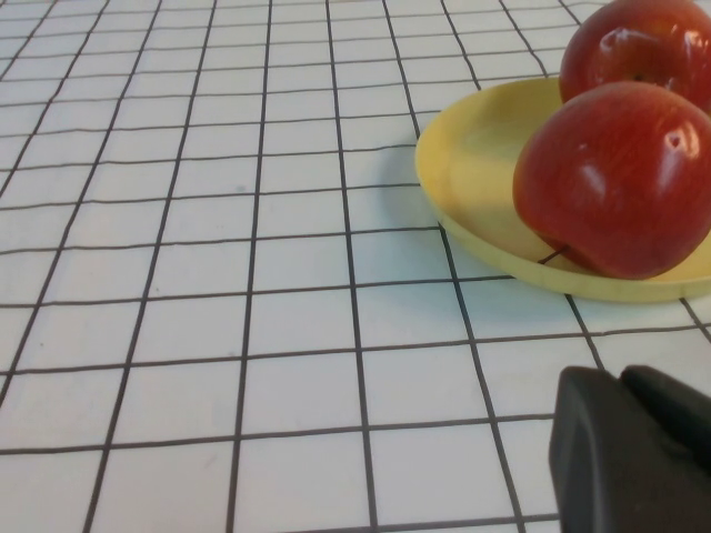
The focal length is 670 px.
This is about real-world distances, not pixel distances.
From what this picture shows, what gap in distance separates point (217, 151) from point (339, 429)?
207mm

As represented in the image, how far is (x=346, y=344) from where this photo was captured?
0.28m

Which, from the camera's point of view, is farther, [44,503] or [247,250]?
[247,250]

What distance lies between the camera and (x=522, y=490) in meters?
0.23

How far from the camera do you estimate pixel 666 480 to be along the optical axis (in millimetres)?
76

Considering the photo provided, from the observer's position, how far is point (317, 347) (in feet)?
0.91

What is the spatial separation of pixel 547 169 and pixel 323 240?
0.11m

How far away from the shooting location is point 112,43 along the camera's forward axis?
505 mm

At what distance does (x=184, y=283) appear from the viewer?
308mm

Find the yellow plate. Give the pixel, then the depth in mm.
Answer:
(467, 167), 363 mm

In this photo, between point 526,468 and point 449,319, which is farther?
point 449,319

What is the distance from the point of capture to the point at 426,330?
0.920 ft

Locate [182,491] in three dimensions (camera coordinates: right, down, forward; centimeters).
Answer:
(-5.8, 7.4, 23.1)

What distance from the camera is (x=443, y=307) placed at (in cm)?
29.0

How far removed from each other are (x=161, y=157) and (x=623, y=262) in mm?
257

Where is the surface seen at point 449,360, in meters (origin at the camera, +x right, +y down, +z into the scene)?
(0.039, 0.034, 0.268)
